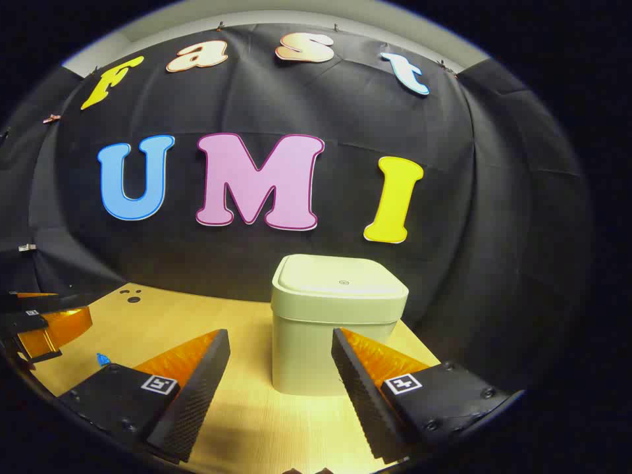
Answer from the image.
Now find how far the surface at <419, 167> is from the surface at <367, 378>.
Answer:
approx. 26.5 inches
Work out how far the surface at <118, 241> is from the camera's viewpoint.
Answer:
approx. 20.6 inches
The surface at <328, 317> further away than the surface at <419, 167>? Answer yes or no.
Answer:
no
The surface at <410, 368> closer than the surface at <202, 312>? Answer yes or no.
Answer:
yes
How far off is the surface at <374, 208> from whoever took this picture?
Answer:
approx. 24.3 inches
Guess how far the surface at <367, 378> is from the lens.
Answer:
approx. 3.2 inches
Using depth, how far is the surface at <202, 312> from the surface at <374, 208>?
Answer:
approx. 26.2 inches
